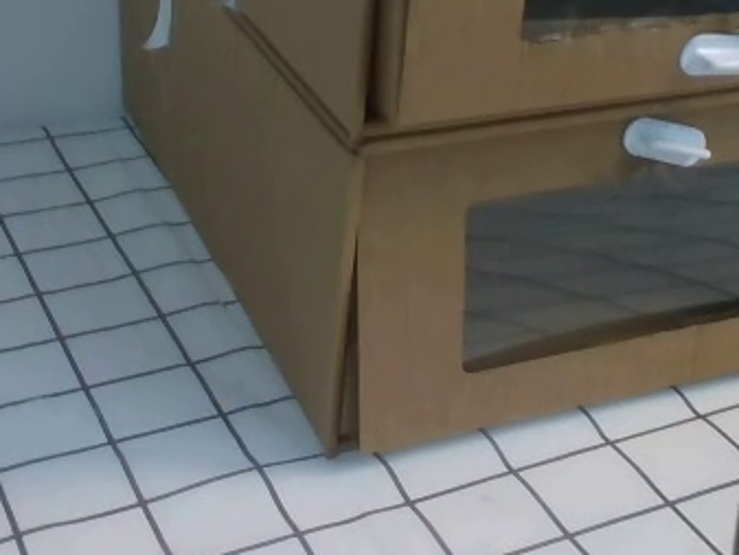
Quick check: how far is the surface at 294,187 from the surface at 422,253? 6.9 centimeters
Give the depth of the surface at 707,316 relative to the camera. 62.1 centimeters
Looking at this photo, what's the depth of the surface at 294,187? 56.6 centimeters
